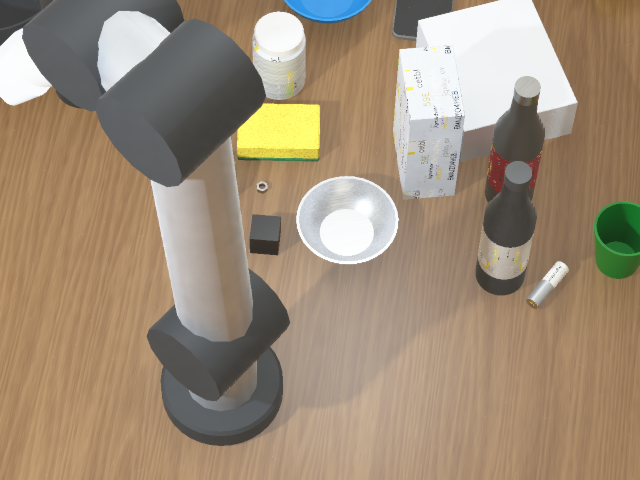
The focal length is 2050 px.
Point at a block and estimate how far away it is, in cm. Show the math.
Location: (265, 234)
Endpoints: (263, 253), (266, 215)
Apparent size = √((266 - 263)² + (253 - 215)²) = 38 px
Real size ≈ 4.6 cm
Distance = focal length × real size / apparent size = 2050 × 4.6 / 38 = 248.2 cm
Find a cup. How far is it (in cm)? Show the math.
Location: (618, 239)
Endpoints: (617, 202), (617, 278)
Apparent size = 278 - 202 = 76 px
Real size ≈ 9.3 cm
Distance = focal length × real size / apparent size = 2050 × 9.3 / 76 = 250.9 cm
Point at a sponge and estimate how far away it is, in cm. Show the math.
Location: (281, 133)
Endpoints: (278, 104), (278, 160)
Apparent size = 160 - 104 = 56 px
Real size ≈ 7.1 cm
Distance = focal length × real size / apparent size = 2050 × 7.1 / 56 = 259.9 cm
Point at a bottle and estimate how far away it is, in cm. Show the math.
Location: (517, 137)
Endpoints: (493, 136), (542, 144)
Apparent size = √((542 - 493)² + (144 - 136)²) = 50 px
Real size ≈ 5.8 cm
Distance = focal length × real size / apparent size = 2050 × 5.8 / 50 = 237.8 cm
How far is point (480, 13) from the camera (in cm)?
257.9
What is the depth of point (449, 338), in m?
2.43
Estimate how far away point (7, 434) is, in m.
2.36
